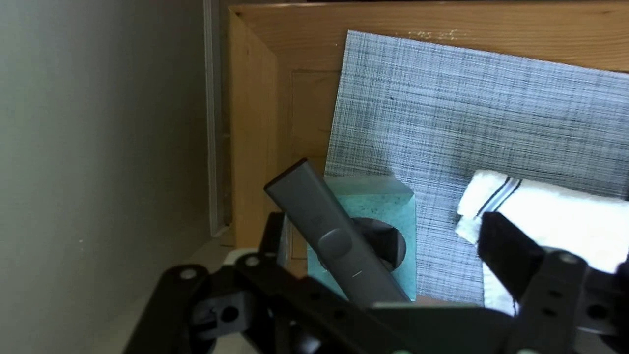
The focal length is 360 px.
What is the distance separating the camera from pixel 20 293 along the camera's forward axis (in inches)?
18.57

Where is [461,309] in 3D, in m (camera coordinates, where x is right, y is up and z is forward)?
(0.038, -0.034, 0.095)

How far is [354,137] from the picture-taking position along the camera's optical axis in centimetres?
47.8

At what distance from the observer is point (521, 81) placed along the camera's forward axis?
0.452 m

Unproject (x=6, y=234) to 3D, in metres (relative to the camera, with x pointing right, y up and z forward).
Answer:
(-0.387, -0.069, 0.450)

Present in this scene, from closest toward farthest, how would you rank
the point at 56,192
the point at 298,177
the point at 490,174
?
the point at 298,177 → the point at 490,174 → the point at 56,192

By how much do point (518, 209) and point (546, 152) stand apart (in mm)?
88

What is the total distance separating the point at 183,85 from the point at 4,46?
46.1 cm

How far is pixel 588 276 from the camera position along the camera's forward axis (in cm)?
11.0

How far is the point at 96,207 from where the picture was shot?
1.975ft

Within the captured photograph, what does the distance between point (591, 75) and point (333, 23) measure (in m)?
0.325

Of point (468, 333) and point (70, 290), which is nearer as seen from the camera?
point (468, 333)

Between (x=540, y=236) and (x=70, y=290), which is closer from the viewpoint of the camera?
(x=540, y=236)

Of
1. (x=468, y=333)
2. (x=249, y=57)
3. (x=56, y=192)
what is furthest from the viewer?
(x=56, y=192)

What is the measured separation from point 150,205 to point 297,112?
0.460m

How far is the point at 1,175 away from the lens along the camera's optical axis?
0.440 m

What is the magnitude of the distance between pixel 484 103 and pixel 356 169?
18.3 centimetres

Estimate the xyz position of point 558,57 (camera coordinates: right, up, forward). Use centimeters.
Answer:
(29.9, 15.0, 44.5)

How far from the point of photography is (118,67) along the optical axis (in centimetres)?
64.8

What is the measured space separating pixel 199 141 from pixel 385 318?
3.220 feet

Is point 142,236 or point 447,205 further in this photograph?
point 142,236

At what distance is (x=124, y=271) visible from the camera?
26.91 inches

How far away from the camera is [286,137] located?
48.4 centimetres
